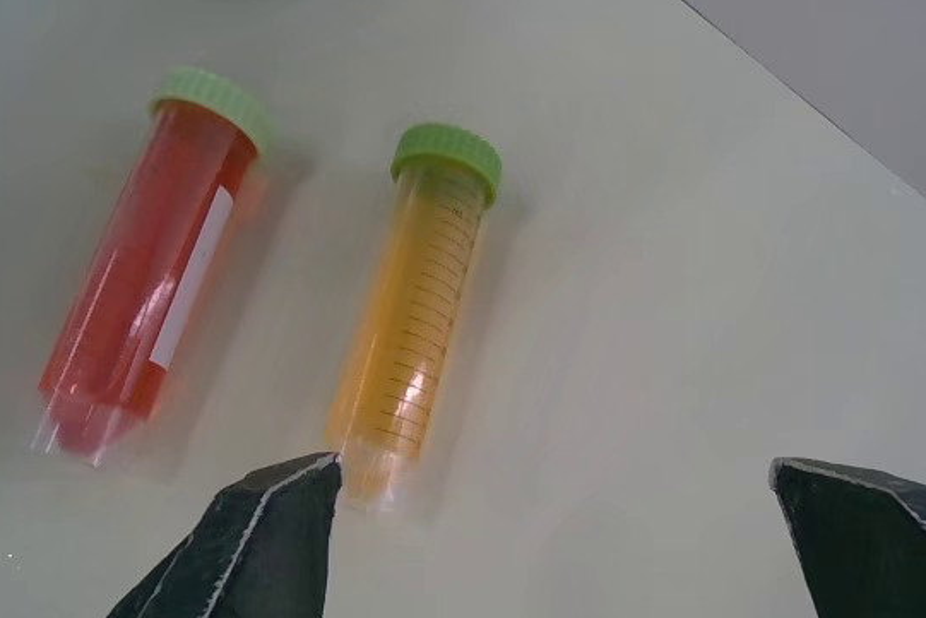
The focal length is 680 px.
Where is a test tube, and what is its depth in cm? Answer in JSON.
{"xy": [445, 170], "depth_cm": 20.8}
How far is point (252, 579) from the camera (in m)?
0.07
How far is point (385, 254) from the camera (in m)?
0.21
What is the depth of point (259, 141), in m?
0.21
